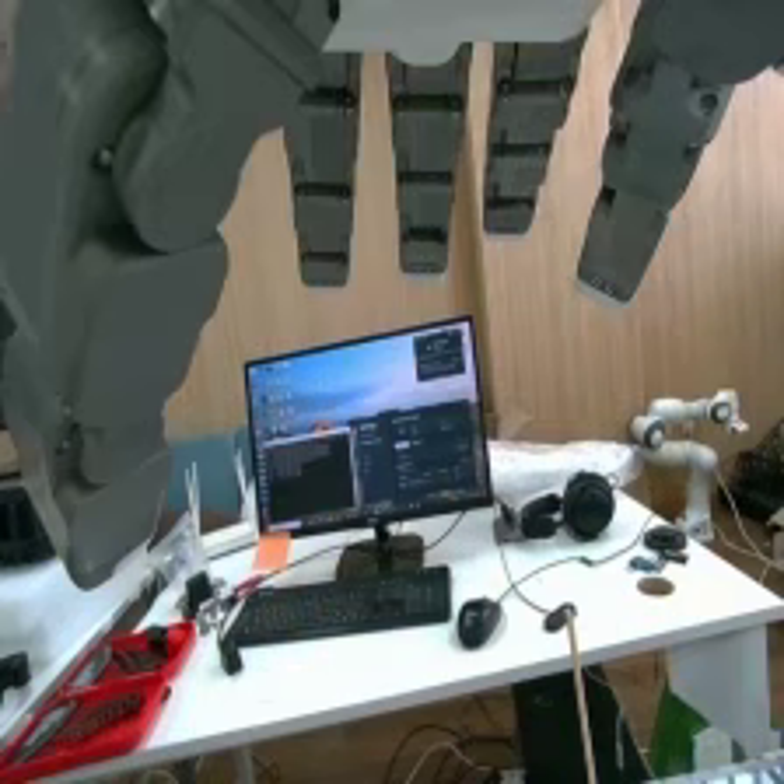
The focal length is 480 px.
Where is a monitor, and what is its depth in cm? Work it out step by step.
Position in the image: (376, 432)
Edge pixels: (255, 453), (481, 429)
Size in the image = √((481 - 255)² + (453 - 429)²) = 227 px
Physical size ≈ 51.6 cm
Distance = focal length × physical size / size in the image = 480 × 51.6 / 227 = 109.1 cm
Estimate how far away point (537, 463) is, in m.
1.15
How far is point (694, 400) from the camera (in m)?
2.75
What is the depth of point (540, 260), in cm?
257.9
